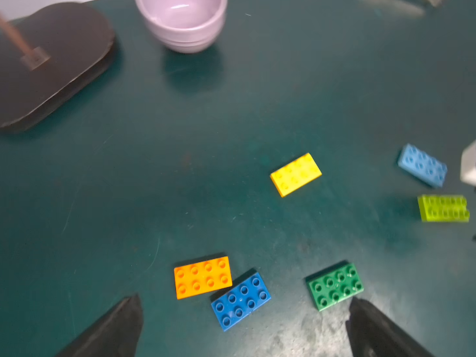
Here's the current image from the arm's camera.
**Question:** what depth is the orange brick near [201, 277] at
(Unit: m)
**Answer:** 0.260

**Question:** Estimate the actual length of the dark green rectangular plastic brick near [336, 285]. (Unit: m)
**Answer:** 0.062

**Question:** Measure the dark green rectangular plastic brick near [336, 285] to the orange brick near [201, 277], straight line. (Unit: m)
**Answer:** 0.164

**Question:** Along whichever side is longest, how long is the orange brick near [201, 277], in m?
**Answer:** 0.065

**Question:** So how far away from us is the dark green rectangular plastic brick near [336, 285] in this picture, in m?
**Answer:** 0.267

